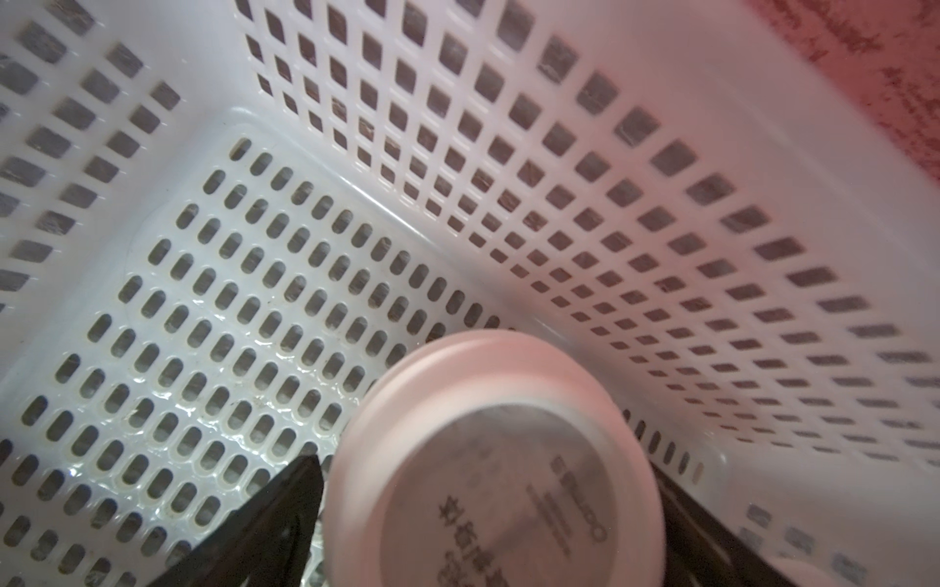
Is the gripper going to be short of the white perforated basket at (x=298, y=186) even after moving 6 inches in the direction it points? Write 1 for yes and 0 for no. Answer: 0
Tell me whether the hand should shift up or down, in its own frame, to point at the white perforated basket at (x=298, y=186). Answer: Go up.
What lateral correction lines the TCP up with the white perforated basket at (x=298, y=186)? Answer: About 2.7 inches left, I think.
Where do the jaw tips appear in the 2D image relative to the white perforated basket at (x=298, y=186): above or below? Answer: In the 2D image, the jaw tips are below the white perforated basket at (x=298, y=186).
